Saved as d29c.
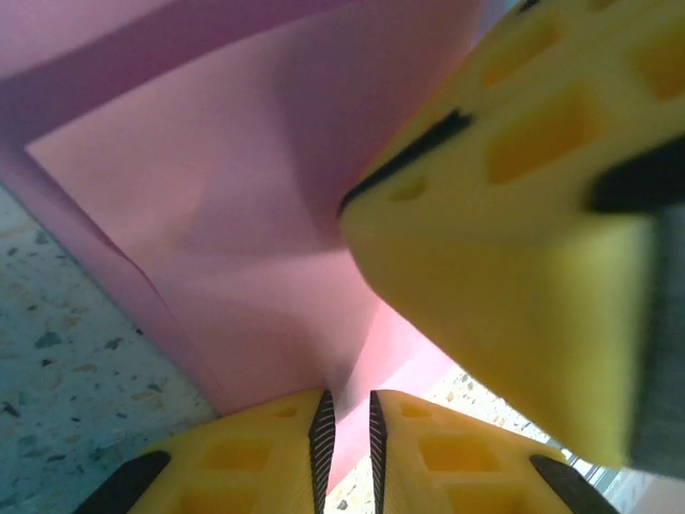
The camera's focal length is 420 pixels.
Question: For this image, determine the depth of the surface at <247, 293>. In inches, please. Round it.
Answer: About 3 inches.

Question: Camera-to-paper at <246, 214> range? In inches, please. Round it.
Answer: About 3 inches.

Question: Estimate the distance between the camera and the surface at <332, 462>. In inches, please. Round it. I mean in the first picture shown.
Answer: About 4 inches.

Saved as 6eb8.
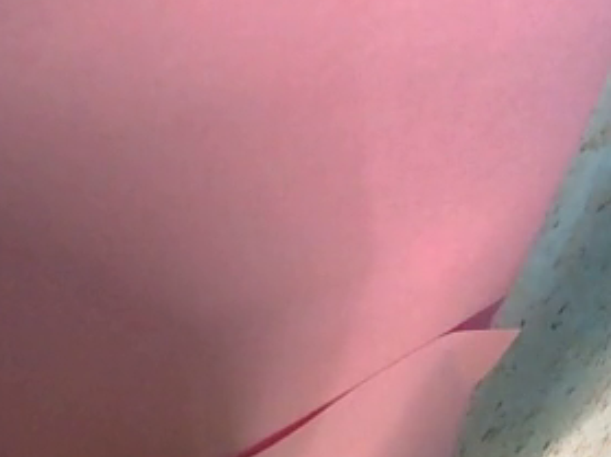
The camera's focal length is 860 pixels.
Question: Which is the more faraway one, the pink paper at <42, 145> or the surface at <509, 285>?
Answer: The surface at <509, 285>.

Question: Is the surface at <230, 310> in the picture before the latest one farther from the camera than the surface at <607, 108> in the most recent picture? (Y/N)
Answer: N.

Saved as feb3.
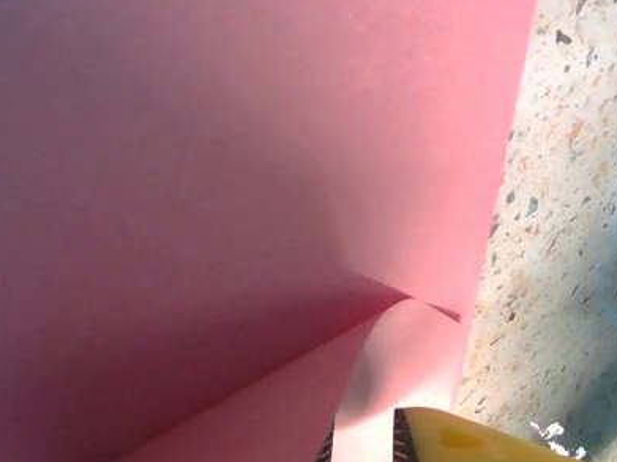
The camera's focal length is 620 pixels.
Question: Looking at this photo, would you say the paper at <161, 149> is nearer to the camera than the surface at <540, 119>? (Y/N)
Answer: Y.

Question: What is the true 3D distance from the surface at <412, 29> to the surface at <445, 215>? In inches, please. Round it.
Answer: About 1 inch.

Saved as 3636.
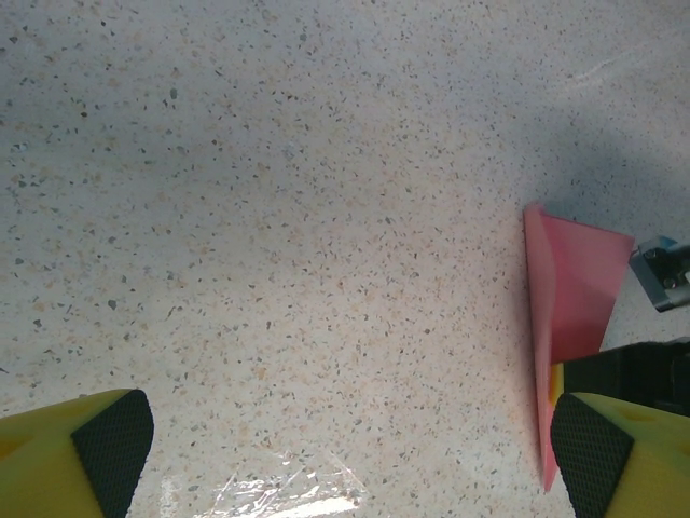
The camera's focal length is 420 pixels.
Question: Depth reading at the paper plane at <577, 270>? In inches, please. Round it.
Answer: About 12 inches.

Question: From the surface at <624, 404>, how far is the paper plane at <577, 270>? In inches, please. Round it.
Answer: About 9 inches.

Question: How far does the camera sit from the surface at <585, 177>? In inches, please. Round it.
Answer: About 14 inches.

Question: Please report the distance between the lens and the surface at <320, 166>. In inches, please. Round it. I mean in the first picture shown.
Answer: About 3 inches.

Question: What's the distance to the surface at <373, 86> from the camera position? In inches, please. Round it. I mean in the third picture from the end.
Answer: About 3 inches.

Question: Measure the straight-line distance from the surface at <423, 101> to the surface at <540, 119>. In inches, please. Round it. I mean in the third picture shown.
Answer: About 1 inch.

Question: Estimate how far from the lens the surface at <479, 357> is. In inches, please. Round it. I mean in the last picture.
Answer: About 11 inches.

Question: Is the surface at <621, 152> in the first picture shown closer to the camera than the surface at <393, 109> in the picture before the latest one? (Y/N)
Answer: Y.

